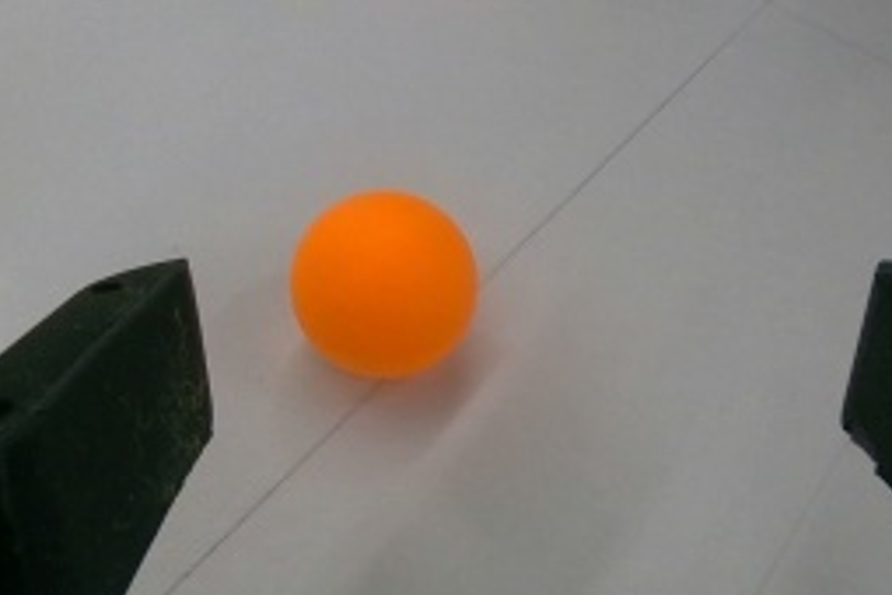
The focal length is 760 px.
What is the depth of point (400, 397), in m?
0.17
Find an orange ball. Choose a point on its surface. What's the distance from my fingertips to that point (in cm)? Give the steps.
Where the fingertips would meet: at (512, 331), depth ≈ 10.8 cm
Orange ball: at (383, 281), depth ≈ 14.8 cm
Forward = object depth - fingertip depth = 14.8 - 10.8 = 4.0 cm
Right of the fingertips ≈ -2.3 cm
Down from the fingertips ≈ -1.1 cm
Distance = √(forward² + right² + down²) = √(4.0² + (-2.3)² + (-1.1)²) = 4.7 cm
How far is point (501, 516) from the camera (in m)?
0.16
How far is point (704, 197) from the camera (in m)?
0.21
